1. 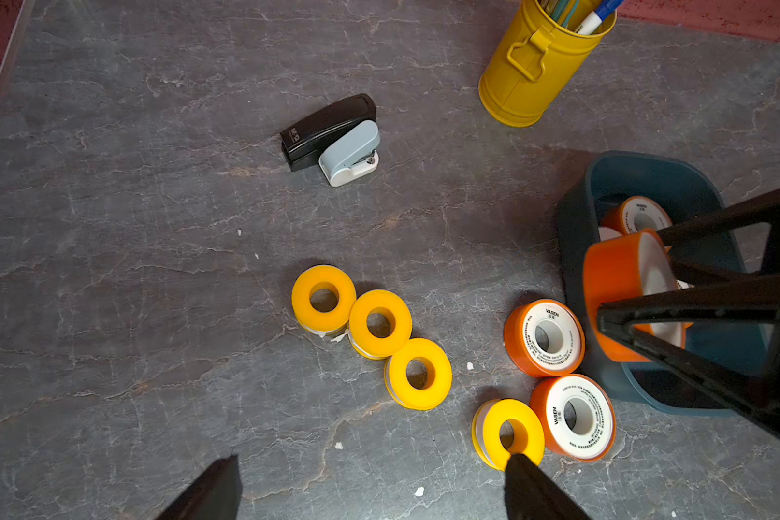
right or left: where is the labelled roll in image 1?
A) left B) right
B
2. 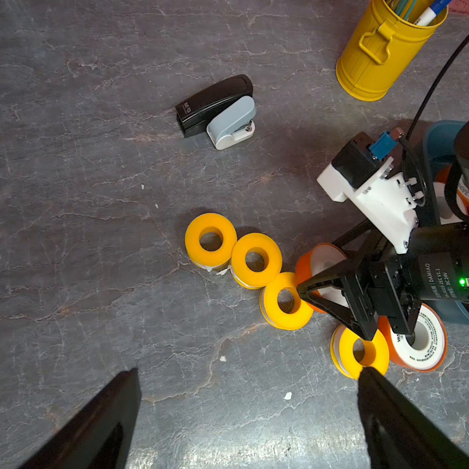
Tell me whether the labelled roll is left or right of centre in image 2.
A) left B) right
B
